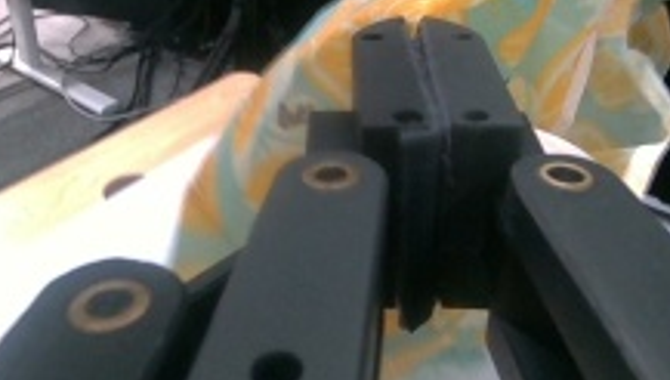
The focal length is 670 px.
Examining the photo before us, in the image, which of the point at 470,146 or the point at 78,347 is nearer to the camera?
the point at 78,347

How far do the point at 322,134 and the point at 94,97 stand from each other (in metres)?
1.867

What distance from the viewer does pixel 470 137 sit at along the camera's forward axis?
0.298 feet

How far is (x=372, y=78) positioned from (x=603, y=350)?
5.6 centimetres

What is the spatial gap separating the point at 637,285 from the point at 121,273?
50mm

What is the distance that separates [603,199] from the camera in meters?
0.076

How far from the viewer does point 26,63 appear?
1902mm

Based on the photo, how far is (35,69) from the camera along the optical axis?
6.279 ft

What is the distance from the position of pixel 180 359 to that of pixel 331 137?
0.046 m

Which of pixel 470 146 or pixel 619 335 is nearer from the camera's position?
pixel 619 335

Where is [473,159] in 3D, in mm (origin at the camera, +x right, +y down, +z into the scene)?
(19, -4, 92)

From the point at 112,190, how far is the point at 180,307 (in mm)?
591

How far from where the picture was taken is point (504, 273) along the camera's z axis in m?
0.087

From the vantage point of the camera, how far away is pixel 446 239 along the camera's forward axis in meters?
0.096

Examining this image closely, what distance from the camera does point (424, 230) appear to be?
9.4cm

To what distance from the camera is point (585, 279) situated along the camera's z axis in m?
0.064

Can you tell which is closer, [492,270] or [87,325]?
[87,325]

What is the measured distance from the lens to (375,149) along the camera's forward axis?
0.093 meters

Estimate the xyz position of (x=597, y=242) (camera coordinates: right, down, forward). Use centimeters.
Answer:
(2.7, 0.5, 6.9)

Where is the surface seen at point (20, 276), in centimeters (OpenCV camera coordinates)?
(-23.3, 6.3, 51.3)

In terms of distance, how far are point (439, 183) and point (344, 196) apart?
0.063 ft
